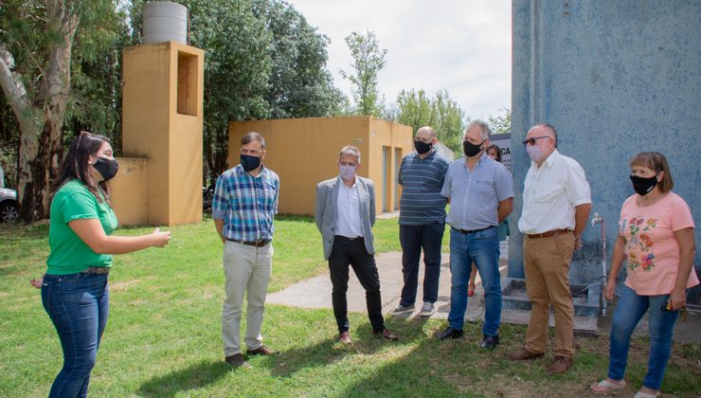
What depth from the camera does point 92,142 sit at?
338cm

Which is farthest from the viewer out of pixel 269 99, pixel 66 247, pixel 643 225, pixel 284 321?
pixel 269 99

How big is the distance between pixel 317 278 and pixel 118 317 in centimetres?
300

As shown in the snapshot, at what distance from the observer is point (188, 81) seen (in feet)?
53.3

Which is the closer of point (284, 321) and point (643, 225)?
point (643, 225)

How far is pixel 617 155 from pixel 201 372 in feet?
17.0

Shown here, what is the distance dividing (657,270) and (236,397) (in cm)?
312

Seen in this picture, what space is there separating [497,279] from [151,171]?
40.2 ft

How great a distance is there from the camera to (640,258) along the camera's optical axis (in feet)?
12.8

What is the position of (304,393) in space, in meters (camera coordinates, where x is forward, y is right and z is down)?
(4.16, -0.34, 1.46)

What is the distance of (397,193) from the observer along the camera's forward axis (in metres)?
21.9

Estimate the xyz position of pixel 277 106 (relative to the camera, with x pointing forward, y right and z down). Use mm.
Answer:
(24500, -3246, -4084)

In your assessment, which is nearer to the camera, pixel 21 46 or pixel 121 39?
pixel 21 46

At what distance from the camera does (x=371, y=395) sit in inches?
160

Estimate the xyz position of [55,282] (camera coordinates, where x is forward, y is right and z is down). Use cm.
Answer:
(315, -168, 48)

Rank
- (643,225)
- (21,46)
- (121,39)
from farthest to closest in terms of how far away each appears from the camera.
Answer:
(121,39), (21,46), (643,225)

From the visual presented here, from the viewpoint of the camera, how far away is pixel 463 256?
5285mm

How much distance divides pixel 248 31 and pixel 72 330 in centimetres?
1887

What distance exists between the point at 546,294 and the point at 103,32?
552 inches

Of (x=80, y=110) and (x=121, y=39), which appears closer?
(x=80, y=110)

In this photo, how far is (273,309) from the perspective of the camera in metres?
6.45

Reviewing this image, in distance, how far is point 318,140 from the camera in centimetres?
1941

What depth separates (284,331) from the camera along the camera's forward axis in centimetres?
563
